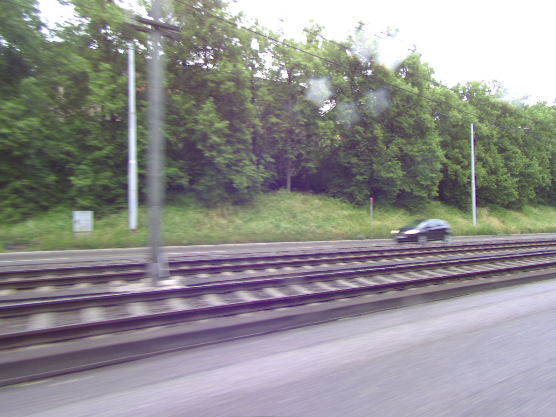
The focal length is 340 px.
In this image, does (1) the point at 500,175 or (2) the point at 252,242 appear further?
(1) the point at 500,175

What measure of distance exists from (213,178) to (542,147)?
181ft

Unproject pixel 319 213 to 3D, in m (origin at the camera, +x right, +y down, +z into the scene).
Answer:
(3.11, 0.41, 26.21)

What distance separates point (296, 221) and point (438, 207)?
68.9 ft

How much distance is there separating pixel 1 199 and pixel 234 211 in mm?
12456

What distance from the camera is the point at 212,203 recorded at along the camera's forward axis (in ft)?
75.0

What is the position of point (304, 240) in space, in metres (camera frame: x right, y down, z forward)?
(1.66, 1.99, 22.06)

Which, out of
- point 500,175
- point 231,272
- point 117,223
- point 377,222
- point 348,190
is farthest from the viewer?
point 500,175

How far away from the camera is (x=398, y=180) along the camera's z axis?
106 feet

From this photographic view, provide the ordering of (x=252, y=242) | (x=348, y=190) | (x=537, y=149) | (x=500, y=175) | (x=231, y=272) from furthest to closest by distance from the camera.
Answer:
(x=537, y=149)
(x=500, y=175)
(x=348, y=190)
(x=252, y=242)
(x=231, y=272)

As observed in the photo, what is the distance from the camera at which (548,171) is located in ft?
176

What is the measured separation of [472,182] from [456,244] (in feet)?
72.9

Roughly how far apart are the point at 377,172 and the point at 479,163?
607 inches

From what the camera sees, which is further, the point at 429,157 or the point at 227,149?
the point at 429,157

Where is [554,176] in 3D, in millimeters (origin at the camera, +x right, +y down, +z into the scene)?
(41975, -4680, 53617)

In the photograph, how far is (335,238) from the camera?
23.5 meters

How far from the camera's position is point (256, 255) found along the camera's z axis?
36.4ft

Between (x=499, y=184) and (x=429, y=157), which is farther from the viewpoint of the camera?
(x=499, y=184)

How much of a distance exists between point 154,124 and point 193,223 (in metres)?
13.6

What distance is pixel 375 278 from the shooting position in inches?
331

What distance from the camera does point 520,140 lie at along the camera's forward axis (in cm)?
5115

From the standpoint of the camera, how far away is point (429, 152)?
110 ft

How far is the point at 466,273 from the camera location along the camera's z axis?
8547 millimetres
